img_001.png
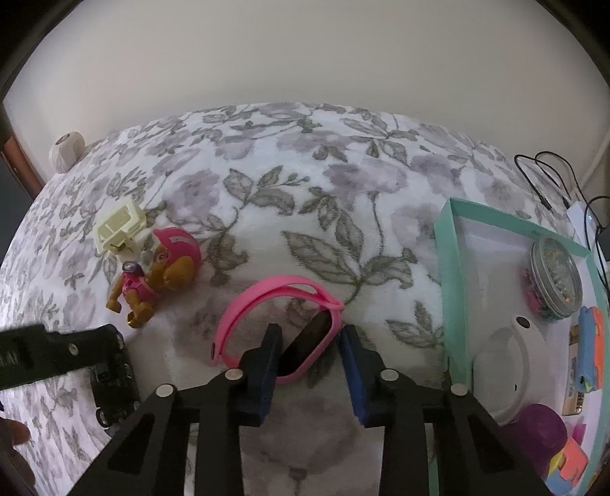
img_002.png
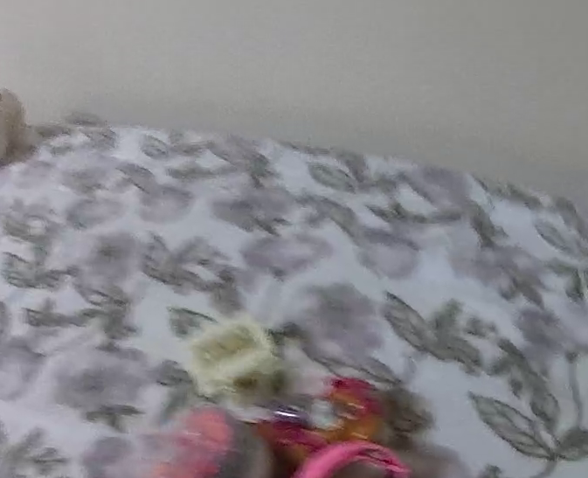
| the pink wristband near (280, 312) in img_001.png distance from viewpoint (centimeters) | 13.5 |
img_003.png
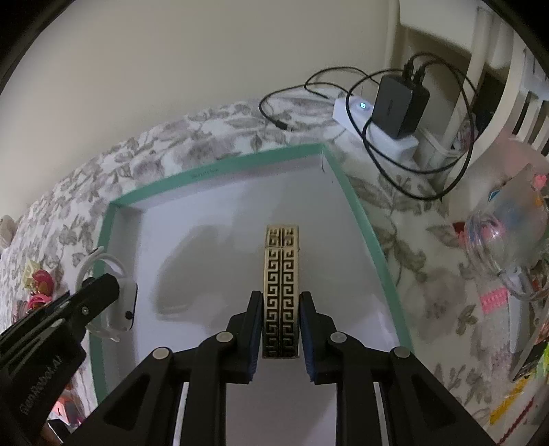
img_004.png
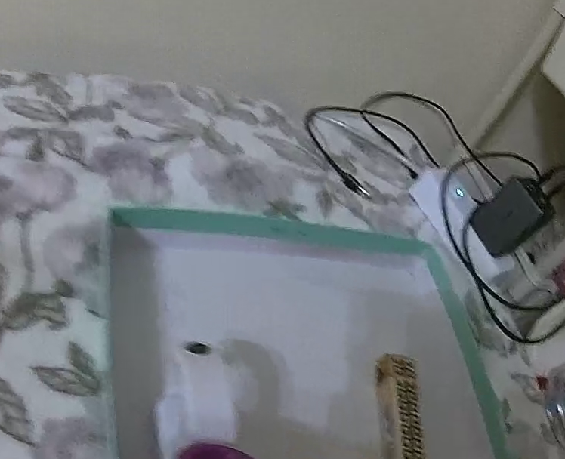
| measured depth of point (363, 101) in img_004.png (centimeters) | 52.6 |
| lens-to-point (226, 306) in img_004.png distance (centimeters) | 25.8 |
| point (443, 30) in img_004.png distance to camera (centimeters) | 47.1 |
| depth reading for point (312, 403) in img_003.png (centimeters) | 10.9 |
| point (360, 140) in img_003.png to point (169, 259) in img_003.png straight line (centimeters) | 24.6 |
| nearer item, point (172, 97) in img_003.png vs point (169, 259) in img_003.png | point (169, 259) in img_003.png |
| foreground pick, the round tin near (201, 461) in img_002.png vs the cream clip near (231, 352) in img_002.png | round tin |
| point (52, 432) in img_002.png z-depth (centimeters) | 31.5 |
